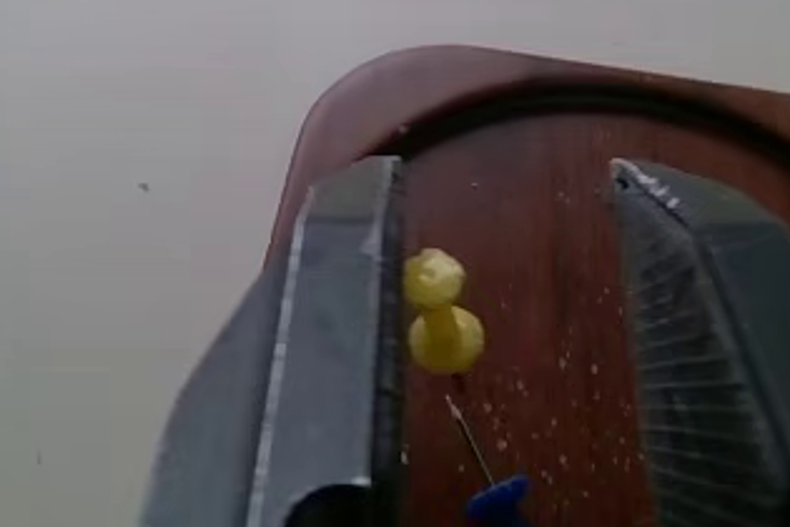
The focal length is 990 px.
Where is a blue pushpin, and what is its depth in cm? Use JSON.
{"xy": [492, 505], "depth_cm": 11.6}
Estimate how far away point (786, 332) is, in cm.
6.7
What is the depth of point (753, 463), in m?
0.062
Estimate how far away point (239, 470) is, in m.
0.061
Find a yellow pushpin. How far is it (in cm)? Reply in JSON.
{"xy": [447, 335], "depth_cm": 12.2}
